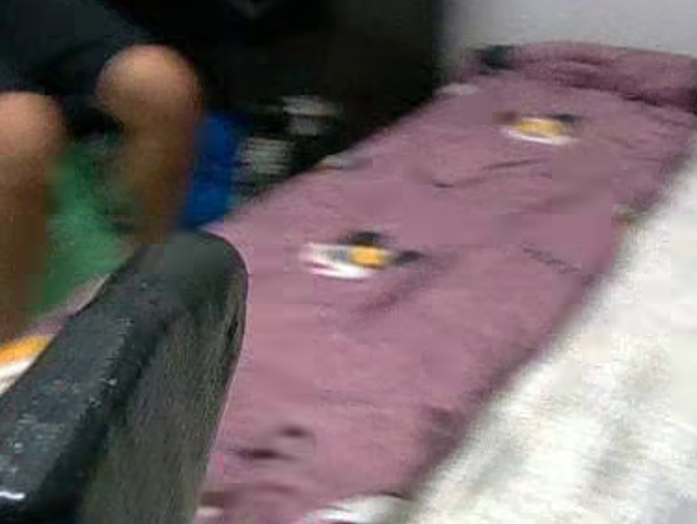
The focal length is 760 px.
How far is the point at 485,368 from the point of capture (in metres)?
0.665

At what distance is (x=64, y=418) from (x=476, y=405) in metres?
0.597

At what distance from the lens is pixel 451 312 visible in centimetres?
73.8

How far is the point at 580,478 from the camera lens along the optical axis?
57.4 centimetres

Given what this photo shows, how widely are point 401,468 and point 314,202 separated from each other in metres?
0.498

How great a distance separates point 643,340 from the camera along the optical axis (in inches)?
28.29

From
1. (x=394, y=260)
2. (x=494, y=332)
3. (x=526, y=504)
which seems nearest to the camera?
(x=526, y=504)

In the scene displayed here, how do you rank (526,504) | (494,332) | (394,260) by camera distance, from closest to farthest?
(526,504) < (494,332) < (394,260)

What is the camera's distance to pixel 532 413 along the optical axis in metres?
0.643

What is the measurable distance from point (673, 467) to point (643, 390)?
0.312 ft

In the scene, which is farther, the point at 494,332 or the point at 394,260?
the point at 394,260

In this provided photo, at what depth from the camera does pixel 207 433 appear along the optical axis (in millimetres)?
93

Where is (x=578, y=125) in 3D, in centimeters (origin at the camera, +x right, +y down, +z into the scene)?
(36.1, -21.5, 115.4)

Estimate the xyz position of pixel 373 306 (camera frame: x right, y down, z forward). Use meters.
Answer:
(0.025, 0.045, 0.760)

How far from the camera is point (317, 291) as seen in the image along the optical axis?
0.803 meters

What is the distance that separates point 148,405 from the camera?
71mm

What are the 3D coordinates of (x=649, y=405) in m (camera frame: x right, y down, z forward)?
(0.262, 0.126, 0.637)

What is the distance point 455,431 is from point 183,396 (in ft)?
1.815

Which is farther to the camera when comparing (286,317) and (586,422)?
(286,317)

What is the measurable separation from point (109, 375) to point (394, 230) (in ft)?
2.770

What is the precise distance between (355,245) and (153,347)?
81.3 centimetres

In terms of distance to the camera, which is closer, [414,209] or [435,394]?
[435,394]

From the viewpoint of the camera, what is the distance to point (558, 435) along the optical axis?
2.025ft
